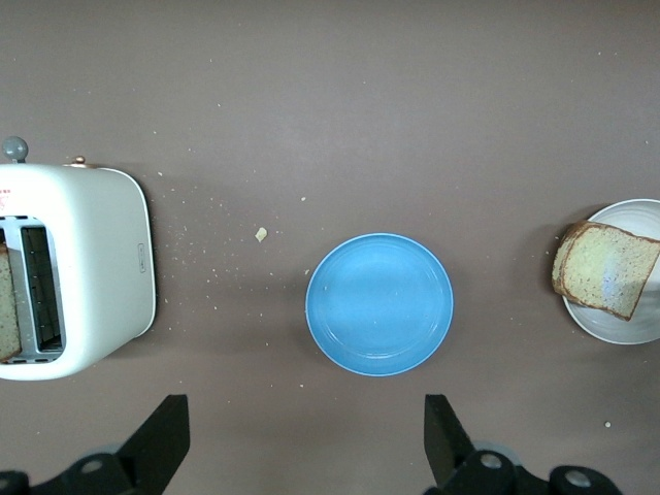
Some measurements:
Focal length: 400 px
The blue plate at [378, 303] sits on which side of the fingers, left or right?
right

Looking at the image, how far left or right of the fingertips is the toaster at [74, 219]? (Unit: inches)
left by 9.7

Give me the depth of the toaster at [74, 219]. (Unit: inches)
15.4

Suppose you drive the end effector forward by 7.6 in. Would you still come up short of the blue plate at [378, 303]?
yes

In the gripper's frame of reference, is the toaster at [74, 219] up or down from the jaws' axis, and how much? (Unit: inches)
up by 2.9

